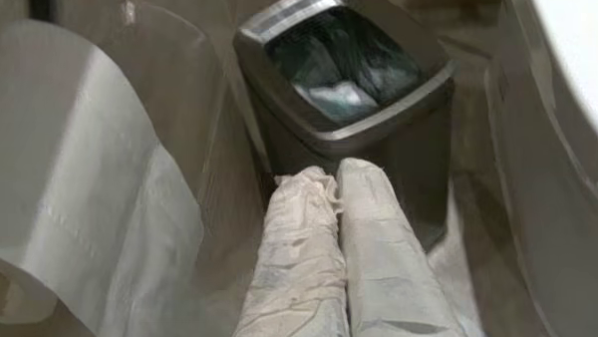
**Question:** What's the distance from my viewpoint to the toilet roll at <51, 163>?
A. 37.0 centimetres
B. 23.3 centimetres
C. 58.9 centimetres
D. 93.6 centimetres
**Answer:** B

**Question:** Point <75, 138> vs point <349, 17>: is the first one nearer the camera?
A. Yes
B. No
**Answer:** A

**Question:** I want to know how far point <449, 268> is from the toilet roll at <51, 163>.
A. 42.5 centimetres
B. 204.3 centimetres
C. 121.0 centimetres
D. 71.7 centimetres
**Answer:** D

